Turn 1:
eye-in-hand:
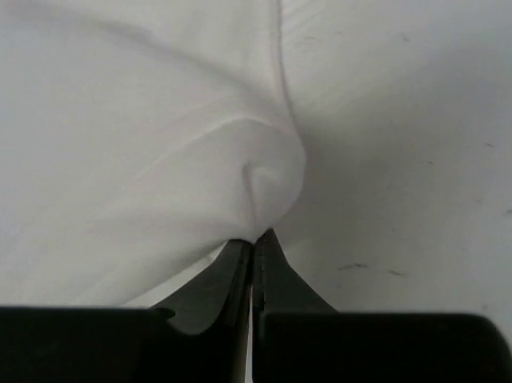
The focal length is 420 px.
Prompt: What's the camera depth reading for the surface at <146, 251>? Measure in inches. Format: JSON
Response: {"estimate_in": 8.0}

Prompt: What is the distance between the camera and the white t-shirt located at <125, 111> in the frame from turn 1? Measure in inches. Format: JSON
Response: {"estimate_in": 7.7}

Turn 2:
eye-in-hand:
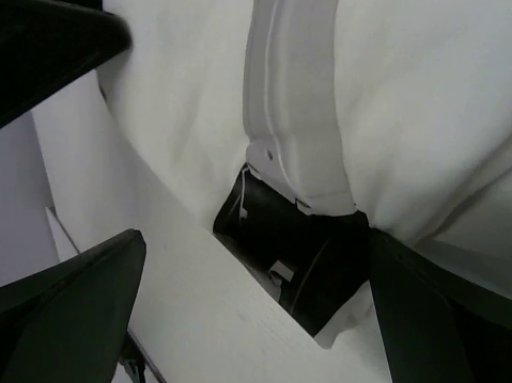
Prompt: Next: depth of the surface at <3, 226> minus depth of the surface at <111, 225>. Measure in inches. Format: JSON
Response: {"estimate_in": 12.5}

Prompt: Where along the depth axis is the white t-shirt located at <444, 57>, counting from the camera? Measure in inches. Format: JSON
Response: {"estimate_in": 3.9}

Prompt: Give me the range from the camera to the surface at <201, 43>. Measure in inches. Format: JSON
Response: {"estimate_in": 5.7}

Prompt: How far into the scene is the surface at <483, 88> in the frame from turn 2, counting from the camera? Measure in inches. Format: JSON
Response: {"estimate_in": 3.7}

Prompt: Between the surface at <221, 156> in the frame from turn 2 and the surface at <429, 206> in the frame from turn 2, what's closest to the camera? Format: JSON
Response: {"estimate": "surface at <429, 206> in the frame from turn 2"}

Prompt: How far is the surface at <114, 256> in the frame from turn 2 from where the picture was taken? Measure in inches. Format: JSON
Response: {"estimate_in": 4.8}

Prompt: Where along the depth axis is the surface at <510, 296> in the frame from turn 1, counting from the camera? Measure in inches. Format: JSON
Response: {"estimate_in": 8.3}

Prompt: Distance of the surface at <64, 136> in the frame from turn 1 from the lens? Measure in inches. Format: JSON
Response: {"estimate_in": 7.9}

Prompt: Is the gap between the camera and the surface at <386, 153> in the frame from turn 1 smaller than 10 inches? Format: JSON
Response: {"estimate": true}

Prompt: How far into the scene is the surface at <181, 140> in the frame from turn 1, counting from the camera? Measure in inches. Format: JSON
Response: {"estimate_in": 7.6}

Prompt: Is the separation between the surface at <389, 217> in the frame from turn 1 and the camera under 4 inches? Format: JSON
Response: {"estimate": false}

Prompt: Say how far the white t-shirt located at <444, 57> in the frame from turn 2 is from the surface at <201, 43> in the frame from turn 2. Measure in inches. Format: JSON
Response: {"estimate_in": 3.2}

